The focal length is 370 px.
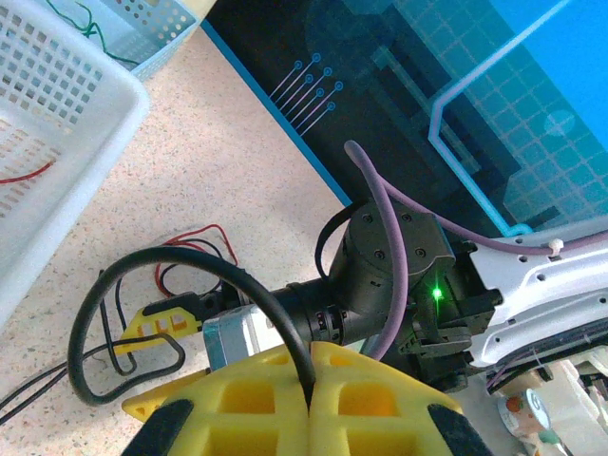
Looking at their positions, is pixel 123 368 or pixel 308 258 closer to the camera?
pixel 123 368

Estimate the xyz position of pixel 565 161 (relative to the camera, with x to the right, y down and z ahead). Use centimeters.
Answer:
(44.7, -11.4, 62.5)

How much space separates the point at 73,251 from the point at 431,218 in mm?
316

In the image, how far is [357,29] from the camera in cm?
69.4

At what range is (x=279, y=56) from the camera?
0.78 m

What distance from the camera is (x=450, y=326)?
0.28 metres

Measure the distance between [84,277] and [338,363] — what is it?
0.33m

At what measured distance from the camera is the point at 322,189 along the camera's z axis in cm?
73.7

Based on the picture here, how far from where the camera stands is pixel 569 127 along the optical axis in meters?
0.61

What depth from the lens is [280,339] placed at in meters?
0.20

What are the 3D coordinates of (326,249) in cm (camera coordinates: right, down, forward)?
(3.8, 3.7, 63.1)

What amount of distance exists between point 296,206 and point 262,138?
0.501 feet

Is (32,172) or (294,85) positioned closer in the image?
(32,172)

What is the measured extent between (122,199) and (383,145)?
0.52 m

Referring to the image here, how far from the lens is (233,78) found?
2.415 ft

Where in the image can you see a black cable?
[84,327]

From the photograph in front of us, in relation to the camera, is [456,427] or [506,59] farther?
[506,59]

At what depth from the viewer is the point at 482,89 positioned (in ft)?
2.11
